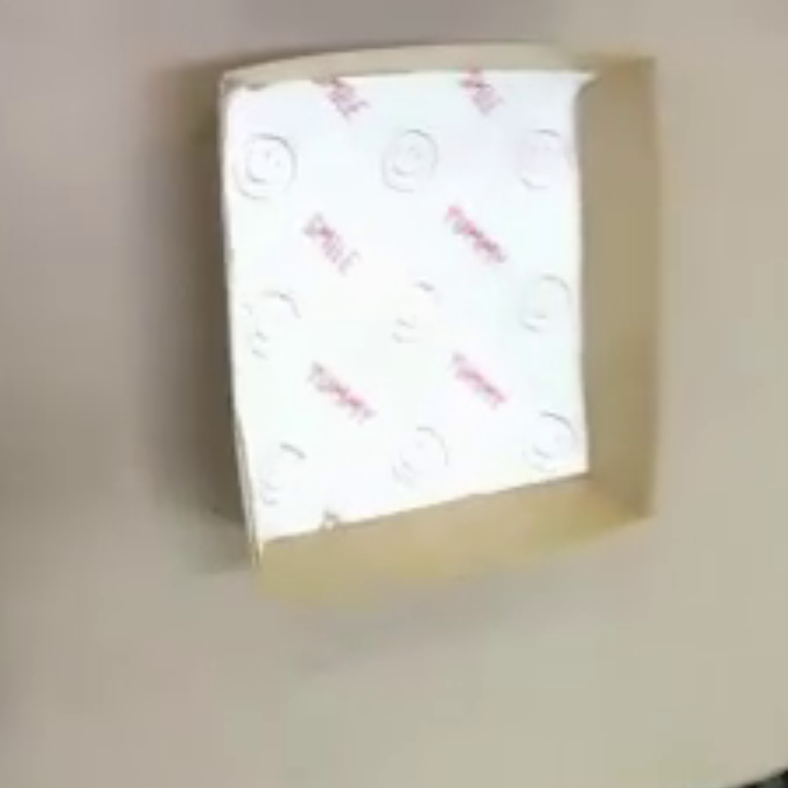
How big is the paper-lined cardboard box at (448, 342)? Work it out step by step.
Physical size ≈ 15.1 cm
Endpoints: (432, 51), (462, 572)
Apparent size = √((462 − 432)² + (572 − 51)²) = 522 px
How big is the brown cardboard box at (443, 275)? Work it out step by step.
Physical size ≈ 15.2 cm
Endpoints: (437, 47), (453, 575)
Apparent size = √((453 − 437)² + (575 − 47)²) = 528 px
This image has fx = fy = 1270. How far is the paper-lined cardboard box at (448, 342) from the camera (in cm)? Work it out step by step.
Distance = focal length × physical size / apparent size = 1270 × 15.1 / 522 = 36.7 cm
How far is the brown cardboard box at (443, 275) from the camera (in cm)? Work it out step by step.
Distance = focal length × physical size / apparent size = 1270 × 15.2 / 528 = 36.6 cm
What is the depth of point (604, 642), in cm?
43.7
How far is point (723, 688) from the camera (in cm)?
46.9
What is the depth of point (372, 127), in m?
0.34
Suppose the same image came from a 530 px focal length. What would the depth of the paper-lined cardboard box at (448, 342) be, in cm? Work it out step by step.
Distance = focal length × physical size / apparent size = 530 × 15.1 / 522 = 15.3 cm
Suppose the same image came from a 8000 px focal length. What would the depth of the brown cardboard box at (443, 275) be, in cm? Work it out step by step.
Distance = focal length × physical size / apparent size = 8000 × 15.2 / 528 = 230.3 cm
